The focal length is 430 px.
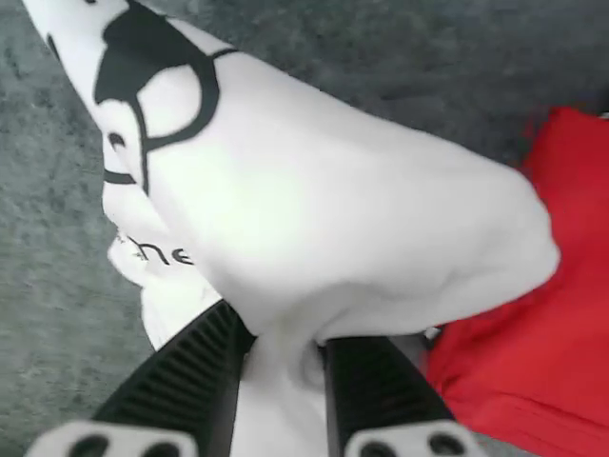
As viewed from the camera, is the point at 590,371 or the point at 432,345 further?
the point at 432,345

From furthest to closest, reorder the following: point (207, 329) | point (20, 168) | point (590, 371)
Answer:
point (20, 168) > point (590, 371) > point (207, 329)

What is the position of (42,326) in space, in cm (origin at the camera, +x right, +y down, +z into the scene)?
(-15.3, 5.5, 24.3)

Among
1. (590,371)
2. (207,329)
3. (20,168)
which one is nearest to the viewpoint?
(207,329)

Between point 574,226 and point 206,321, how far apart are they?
0.156 meters

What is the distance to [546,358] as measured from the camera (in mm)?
189

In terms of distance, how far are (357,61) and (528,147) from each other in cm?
9.6

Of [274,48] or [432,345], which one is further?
[432,345]

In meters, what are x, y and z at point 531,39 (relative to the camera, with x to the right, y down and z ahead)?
(0.100, -0.087, 0.197)

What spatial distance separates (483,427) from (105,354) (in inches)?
8.24

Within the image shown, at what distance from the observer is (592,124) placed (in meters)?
0.180

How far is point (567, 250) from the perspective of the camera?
182mm

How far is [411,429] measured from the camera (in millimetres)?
76

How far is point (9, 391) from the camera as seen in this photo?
0.258 m

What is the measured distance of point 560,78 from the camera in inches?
8.04

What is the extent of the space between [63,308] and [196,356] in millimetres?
181

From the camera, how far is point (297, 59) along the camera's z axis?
0.198m

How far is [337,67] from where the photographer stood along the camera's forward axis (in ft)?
0.655

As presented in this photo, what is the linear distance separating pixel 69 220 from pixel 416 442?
21.1cm

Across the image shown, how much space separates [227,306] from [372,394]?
0.049 meters

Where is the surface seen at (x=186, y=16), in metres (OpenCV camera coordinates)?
(-0.056, -0.094, 0.190)

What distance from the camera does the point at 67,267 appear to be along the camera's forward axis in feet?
0.759

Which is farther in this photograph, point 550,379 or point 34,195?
point 34,195
